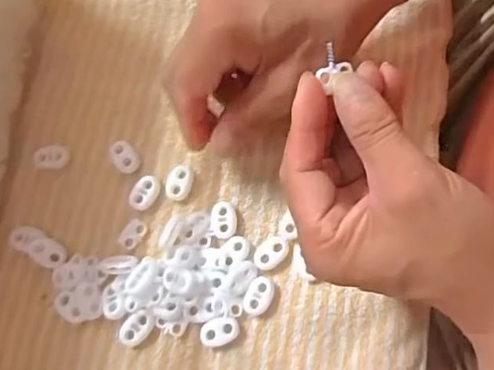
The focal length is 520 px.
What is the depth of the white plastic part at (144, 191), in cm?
32.7
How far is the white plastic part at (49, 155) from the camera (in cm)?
33.3
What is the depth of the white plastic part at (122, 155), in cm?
33.5
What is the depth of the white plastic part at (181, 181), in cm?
32.8
